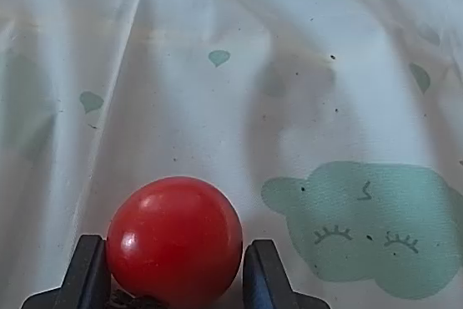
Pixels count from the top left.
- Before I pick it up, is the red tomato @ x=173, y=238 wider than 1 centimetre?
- yes
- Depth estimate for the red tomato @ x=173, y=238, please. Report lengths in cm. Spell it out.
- eleven centimetres
